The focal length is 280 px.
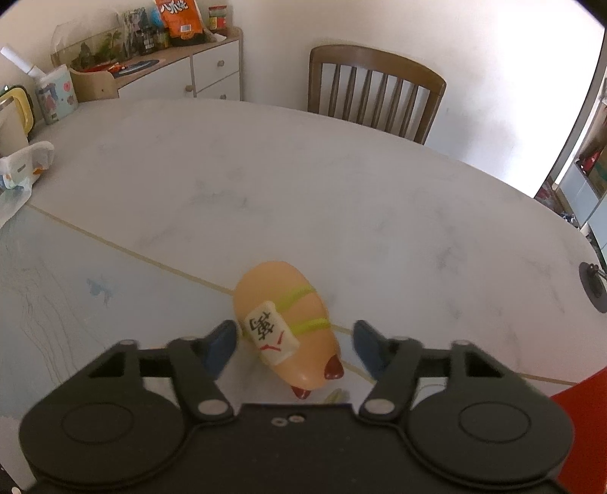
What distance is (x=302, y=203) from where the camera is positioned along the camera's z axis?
0.256m

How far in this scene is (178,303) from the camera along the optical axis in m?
0.187

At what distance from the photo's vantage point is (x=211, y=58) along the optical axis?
2.359ft

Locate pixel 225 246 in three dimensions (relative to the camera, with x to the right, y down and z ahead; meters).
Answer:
(-0.057, -0.010, 0.221)

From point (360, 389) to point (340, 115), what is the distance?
990 mm

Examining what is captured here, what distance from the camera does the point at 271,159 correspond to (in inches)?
11.71

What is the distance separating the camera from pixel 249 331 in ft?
0.465

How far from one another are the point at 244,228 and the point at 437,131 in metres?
0.958

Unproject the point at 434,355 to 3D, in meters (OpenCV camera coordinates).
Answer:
(0.045, 0.032, 0.080)

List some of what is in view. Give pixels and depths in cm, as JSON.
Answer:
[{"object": "wooden chair", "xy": [404, 65], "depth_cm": 69.8}, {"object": "peach-coloured pig toy", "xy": [286, 329], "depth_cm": 13.3}, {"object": "white cabinet", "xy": [197, 72], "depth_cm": 69.4}]

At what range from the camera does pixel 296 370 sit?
0.433ft

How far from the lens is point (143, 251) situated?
21.2 centimetres

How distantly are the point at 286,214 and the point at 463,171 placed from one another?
0.851 ft

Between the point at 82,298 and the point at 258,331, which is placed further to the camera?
the point at 82,298

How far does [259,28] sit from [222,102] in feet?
2.289

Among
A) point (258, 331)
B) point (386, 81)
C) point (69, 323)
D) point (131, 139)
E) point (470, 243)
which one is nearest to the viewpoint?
point (258, 331)

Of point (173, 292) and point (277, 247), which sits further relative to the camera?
point (277, 247)

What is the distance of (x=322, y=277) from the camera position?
20.9 centimetres
